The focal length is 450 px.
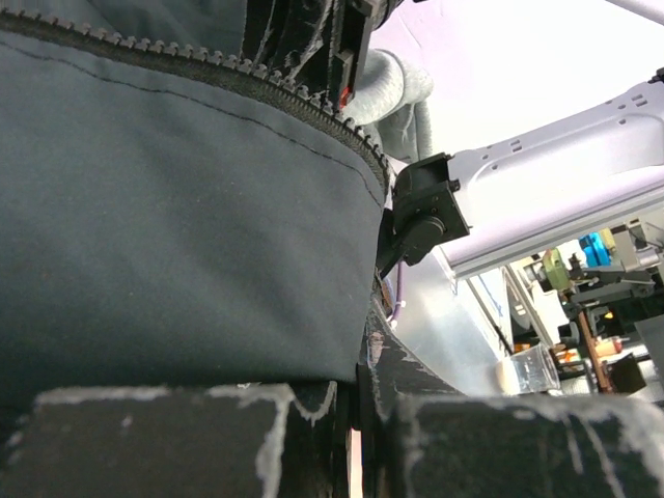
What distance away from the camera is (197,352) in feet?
0.247

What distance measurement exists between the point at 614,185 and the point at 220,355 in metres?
0.801

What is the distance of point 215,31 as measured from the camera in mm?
378

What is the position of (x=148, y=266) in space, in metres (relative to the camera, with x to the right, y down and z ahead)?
(-0.031, 0.003, 0.078)

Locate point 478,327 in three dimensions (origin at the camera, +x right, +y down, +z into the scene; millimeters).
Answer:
(284, 151, 846)

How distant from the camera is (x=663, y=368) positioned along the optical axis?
358.6cm

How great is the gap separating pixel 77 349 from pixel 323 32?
227mm

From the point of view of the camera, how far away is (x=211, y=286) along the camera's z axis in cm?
8.0

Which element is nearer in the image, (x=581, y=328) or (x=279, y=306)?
(x=279, y=306)

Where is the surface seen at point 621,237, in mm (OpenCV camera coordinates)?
(596, -25, 876)

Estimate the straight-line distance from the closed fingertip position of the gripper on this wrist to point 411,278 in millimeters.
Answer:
515

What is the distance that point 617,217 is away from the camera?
709mm

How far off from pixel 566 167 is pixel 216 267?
0.382 m

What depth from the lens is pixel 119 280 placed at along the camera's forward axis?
0.249ft

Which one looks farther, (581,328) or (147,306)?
(581,328)

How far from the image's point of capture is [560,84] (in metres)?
0.641

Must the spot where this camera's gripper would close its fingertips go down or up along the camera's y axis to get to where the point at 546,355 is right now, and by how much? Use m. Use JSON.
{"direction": "down", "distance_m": 0.175}

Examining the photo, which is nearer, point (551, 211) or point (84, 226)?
point (84, 226)

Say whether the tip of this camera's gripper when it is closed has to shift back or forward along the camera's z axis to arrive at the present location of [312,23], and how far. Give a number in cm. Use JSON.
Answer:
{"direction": "forward", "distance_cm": 9.1}

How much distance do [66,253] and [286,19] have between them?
21.3 cm

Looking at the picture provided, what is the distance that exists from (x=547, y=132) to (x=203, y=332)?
402 mm

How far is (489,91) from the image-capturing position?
2.206 ft

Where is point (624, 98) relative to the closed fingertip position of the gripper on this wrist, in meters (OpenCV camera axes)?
(0.244, -0.150, 0.219)

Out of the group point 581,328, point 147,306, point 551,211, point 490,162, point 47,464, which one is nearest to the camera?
point 47,464

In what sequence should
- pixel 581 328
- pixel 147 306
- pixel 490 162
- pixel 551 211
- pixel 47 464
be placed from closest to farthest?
pixel 47 464
pixel 147 306
pixel 490 162
pixel 551 211
pixel 581 328

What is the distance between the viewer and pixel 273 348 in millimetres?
79

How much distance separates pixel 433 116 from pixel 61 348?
0.568m
